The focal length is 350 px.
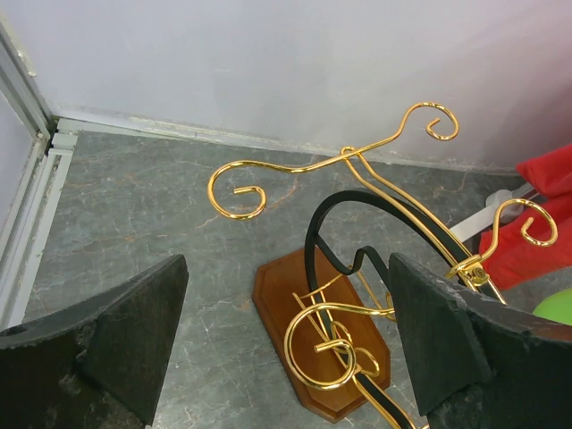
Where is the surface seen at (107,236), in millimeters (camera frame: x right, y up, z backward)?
(-250, -31, -471)

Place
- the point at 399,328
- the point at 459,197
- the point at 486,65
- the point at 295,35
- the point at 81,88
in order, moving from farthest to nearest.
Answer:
the point at 459,197 → the point at 81,88 → the point at 486,65 → the point at 295,35 → the point at 399,328

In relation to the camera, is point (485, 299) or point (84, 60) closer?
point (485, 299)

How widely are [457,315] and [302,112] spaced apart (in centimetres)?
48.4

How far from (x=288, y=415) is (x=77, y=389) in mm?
408

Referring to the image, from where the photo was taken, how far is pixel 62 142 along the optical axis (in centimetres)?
53.7

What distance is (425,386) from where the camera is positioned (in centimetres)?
10.8

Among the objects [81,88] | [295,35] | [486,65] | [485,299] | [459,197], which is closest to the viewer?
[485,299]

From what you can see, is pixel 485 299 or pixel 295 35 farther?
pixel 295 35

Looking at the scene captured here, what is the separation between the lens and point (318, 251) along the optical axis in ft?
1.687

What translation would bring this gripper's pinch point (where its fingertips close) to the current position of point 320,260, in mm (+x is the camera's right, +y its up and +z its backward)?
(44, -48, -358)

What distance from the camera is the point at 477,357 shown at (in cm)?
7.8

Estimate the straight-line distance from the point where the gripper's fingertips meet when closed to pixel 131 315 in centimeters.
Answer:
6.8

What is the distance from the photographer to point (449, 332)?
9.2 cm

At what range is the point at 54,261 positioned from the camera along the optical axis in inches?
17.42

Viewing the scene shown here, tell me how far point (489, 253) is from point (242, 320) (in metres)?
0.310

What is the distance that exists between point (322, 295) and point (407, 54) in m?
0.329

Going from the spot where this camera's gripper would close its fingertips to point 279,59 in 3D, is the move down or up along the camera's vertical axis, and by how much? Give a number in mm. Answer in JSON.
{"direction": "up", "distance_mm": 220}

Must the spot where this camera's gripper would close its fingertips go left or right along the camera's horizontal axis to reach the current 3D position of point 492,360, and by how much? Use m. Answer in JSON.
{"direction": "right", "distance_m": 0.044}

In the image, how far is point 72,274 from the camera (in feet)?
1.444

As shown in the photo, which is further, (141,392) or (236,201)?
(236,201)

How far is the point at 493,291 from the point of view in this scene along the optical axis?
0.720 ft

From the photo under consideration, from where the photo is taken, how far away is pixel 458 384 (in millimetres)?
87

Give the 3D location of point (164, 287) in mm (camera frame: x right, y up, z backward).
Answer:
(-44, -26, -121)

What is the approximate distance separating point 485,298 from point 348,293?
0.408 meters

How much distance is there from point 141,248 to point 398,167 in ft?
1.485

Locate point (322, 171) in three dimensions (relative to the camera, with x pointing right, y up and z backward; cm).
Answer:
(5.2, 7.3, -59.8)
